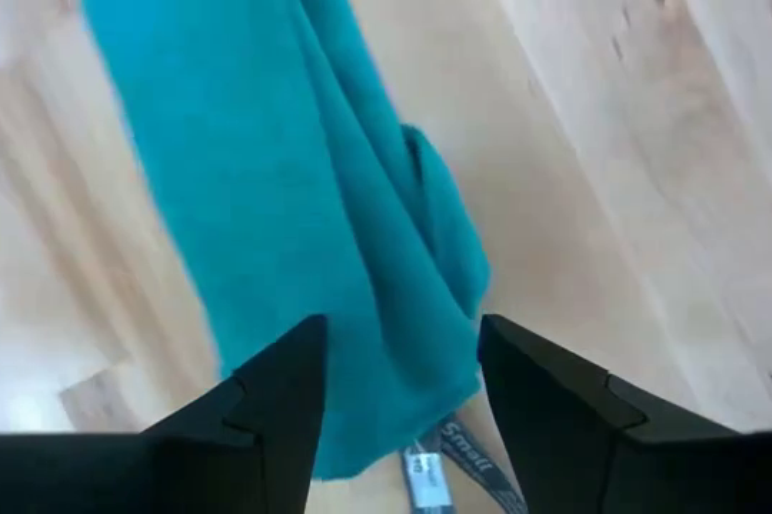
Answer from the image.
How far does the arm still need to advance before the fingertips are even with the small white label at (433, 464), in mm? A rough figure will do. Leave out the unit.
30
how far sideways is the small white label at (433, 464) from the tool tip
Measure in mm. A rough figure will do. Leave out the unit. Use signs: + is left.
-13
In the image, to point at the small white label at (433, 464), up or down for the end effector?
down
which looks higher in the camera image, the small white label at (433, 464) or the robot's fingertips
the robot's fingertips
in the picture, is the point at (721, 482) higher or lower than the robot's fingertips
lower
